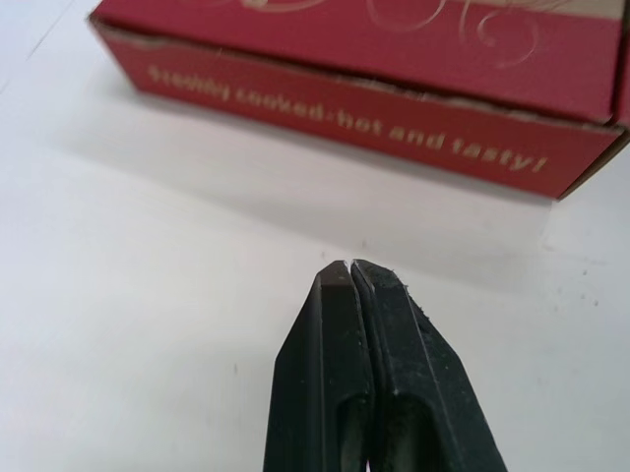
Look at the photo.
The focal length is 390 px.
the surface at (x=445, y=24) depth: 5.6 inches.
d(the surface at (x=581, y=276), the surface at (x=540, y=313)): 0.9 inches.
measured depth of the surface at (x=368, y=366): 2.4 inches.
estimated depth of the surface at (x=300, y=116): 6.6 inches.
